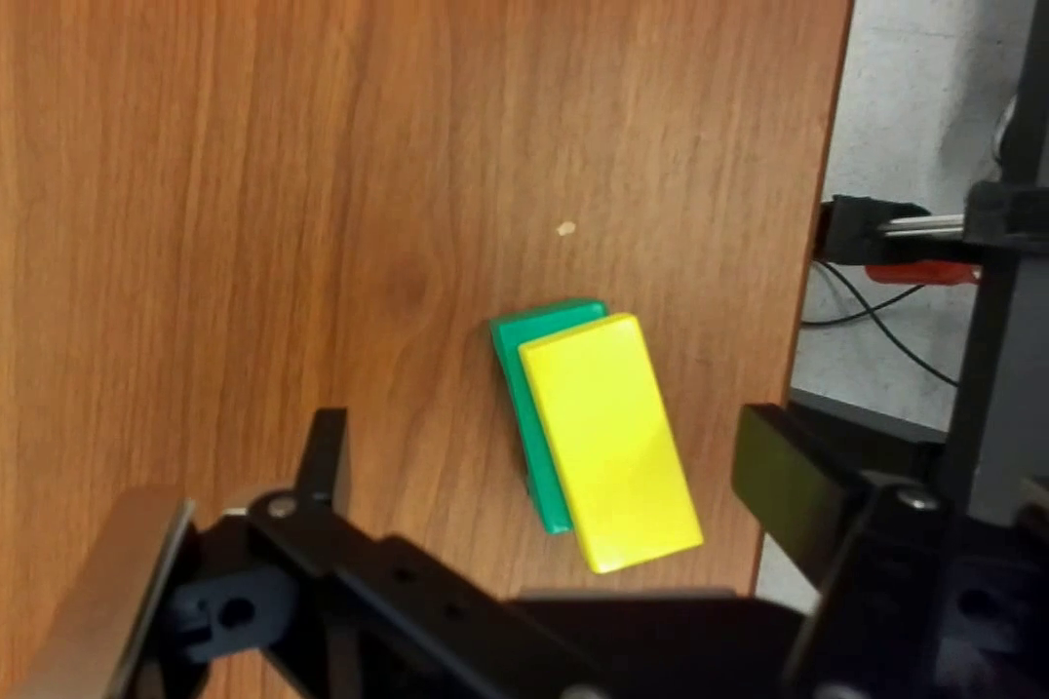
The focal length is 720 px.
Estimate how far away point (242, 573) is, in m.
0.11
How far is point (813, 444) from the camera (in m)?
0.14
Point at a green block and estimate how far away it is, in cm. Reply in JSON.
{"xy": [530, 325], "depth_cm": 19.1}
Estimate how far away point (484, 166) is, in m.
0.21
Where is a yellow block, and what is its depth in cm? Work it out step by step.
Pixel: (587, 364)
Endpoints: (576, 327), (645, 559)
Size in pixels = √((645 − 576)² + (559 − 327)²) = 242 px
Actual size ≈ 5.9 cm
Depth = focal length × actual size ÷ size in pixels = 720 × 5.9 ÷ 242 = 17.6 cm
